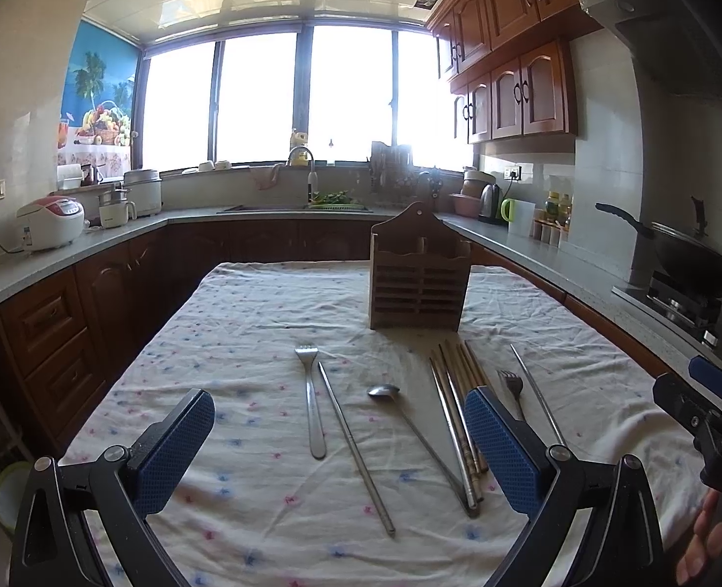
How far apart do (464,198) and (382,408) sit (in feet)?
5.589

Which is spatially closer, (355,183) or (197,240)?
(197,240)

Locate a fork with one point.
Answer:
(309, 397)

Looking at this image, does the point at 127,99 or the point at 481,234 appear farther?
the point at 127,99

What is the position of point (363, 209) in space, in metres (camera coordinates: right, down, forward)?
(0.018, -0.446, 1.581)

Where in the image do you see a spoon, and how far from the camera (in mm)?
(404, 417), 276 mm

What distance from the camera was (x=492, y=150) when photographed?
1.739 metres

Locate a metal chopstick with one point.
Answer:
(353,445)

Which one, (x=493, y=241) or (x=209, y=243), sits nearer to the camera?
(x=493, y=241)

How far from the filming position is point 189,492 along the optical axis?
6.51 inches

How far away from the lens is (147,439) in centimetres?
6.4

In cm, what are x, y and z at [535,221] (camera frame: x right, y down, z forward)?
(78.7, -32.6, 118.1)

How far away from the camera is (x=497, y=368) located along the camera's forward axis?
1.185 ft

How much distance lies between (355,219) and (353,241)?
11.0 cm

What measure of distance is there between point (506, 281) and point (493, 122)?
43.34 inches

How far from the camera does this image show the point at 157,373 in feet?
0.960

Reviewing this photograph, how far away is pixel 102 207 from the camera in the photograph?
3.438 ft

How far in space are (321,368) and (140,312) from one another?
1211mm

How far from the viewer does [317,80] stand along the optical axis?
178.0cm

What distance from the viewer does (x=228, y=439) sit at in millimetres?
226
